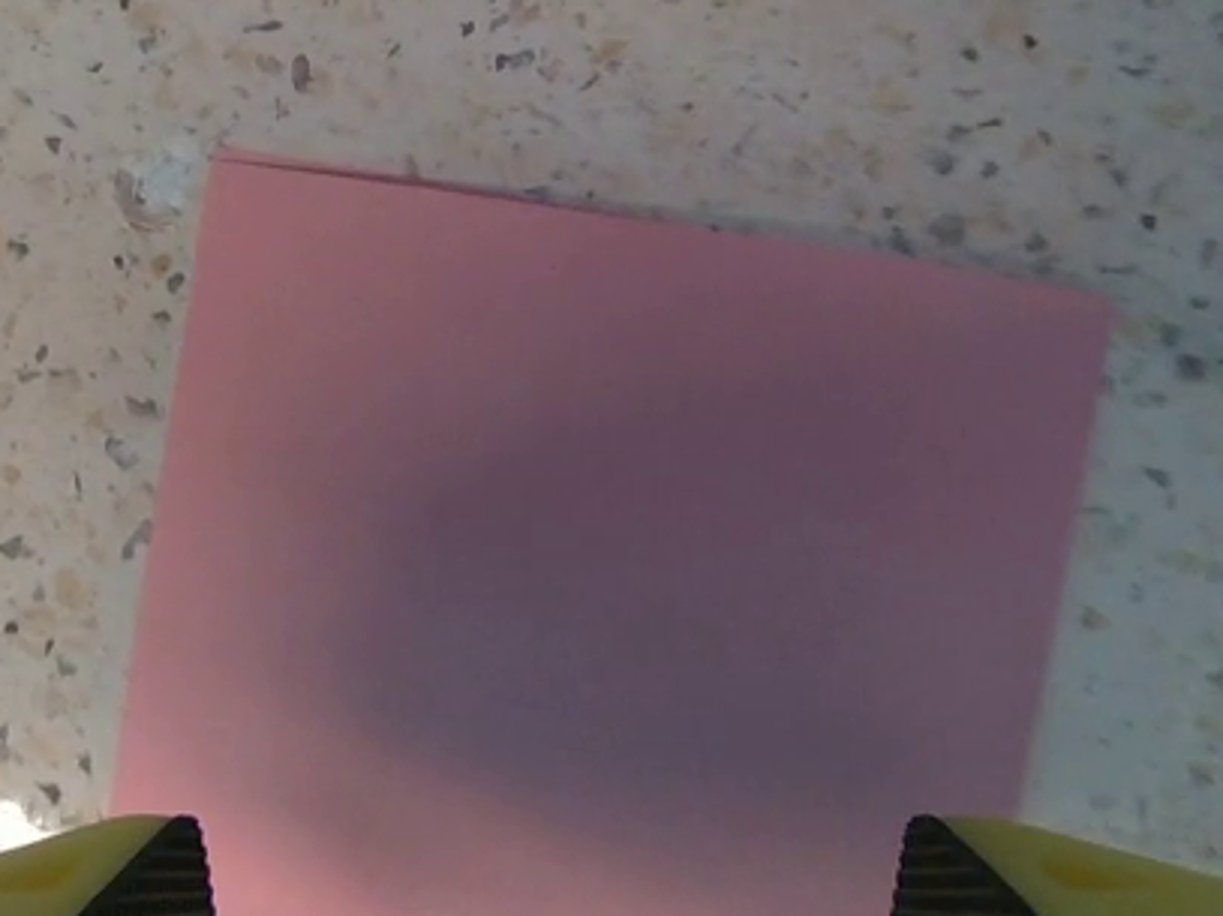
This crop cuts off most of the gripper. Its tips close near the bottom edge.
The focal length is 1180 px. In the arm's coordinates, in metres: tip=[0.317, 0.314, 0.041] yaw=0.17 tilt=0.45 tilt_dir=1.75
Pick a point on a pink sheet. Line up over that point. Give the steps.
Pink sheet: pixel (608, 563)
Where the gripper would land: (553, 762)
Error right in the image ~ 0.006 m
Error up in the image ~ 0.021 m
Image right, in the arm's axes = (cos(yaw), sin(yaw)) = (cos(0.17), sin(0.17)) = (0.986, 0.169)
Image up, in the arm's axes = (-sin(yaw), cos(yaw)) = (-0.169, 0.986)
Move = error right * image right + error up * image up = 0.006 * (0.986, 0.169) + 0.021 * (-0.169, 0.986) = (0.002, 0.022) m
New position = tip + move = (0.317, 0.314) + (0.002, 0.022) = (0.319, 0.336) m
Distance to move = sqrt(0.002**2 + 0.022**2) = 0.022 m
Lined up to begin with (within 0.02 m)? 0.022 >= 0.02, so no
